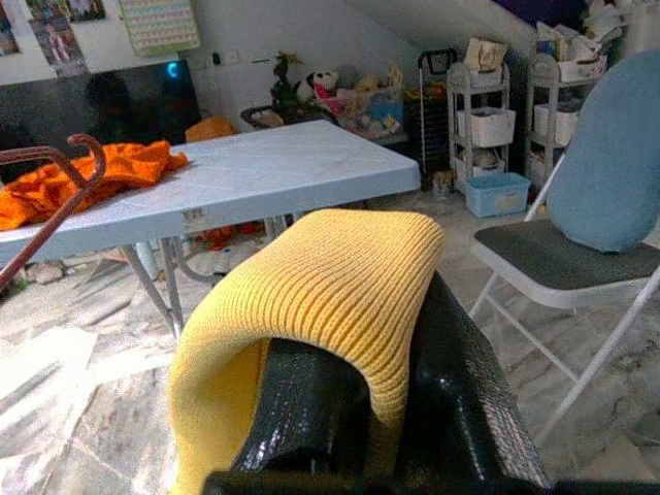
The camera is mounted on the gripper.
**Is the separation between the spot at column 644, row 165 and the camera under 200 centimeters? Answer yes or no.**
yes

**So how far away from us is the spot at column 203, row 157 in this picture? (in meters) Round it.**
Its depth is about 0.99 meters.

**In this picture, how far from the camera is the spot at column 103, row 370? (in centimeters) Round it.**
The depth is 146 centimeters.

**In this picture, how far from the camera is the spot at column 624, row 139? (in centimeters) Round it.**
92 centimeters, roughly.

